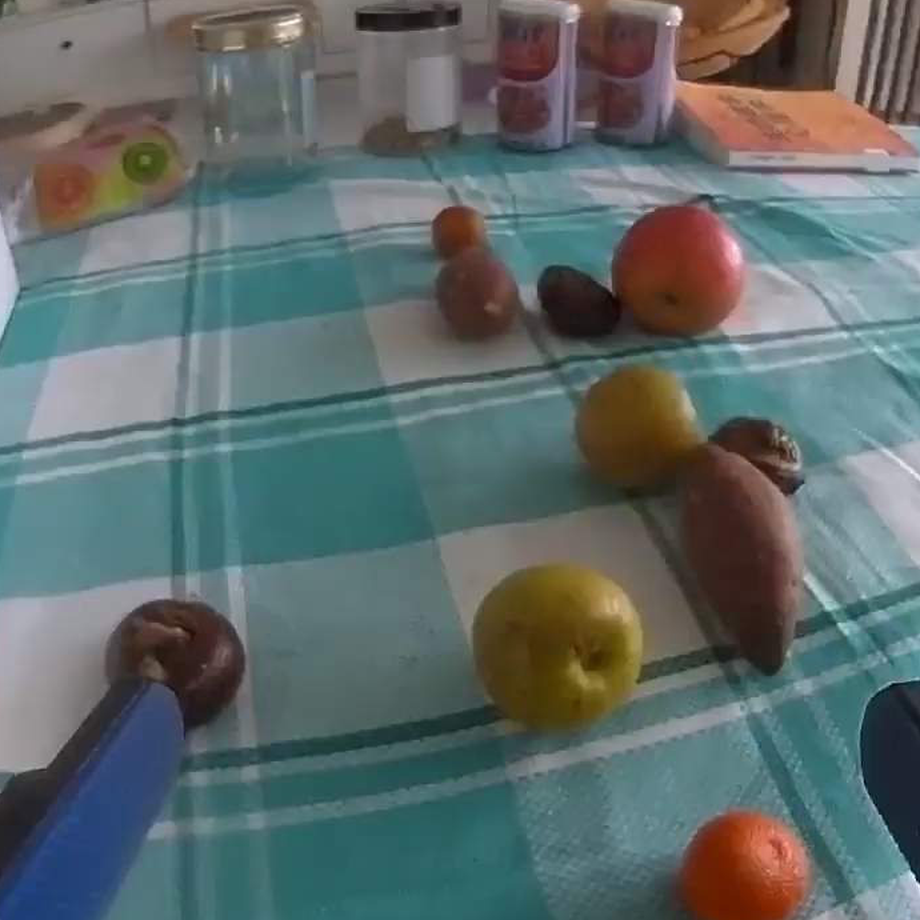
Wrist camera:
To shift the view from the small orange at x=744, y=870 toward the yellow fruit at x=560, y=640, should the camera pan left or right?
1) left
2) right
1) left
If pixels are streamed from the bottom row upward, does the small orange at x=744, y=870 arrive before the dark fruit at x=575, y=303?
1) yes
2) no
1) yes
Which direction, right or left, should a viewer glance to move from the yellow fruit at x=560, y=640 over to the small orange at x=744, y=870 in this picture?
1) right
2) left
1) right
